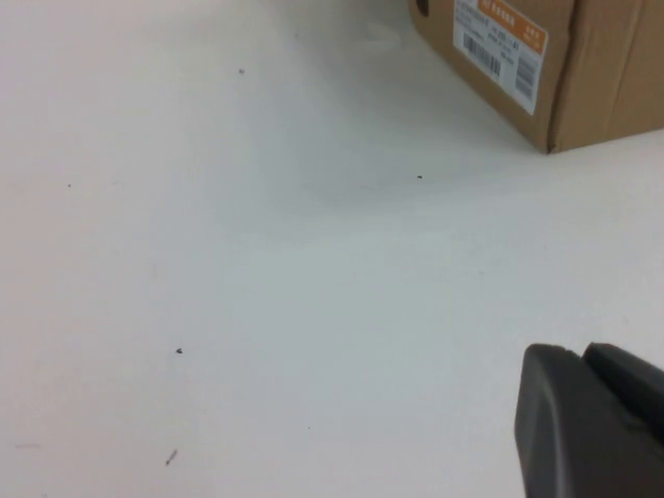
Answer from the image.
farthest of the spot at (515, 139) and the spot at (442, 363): spot at (515, 139)
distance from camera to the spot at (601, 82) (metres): 0.347
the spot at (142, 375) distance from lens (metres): 0.266
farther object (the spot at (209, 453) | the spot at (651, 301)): spot at (651, 301)
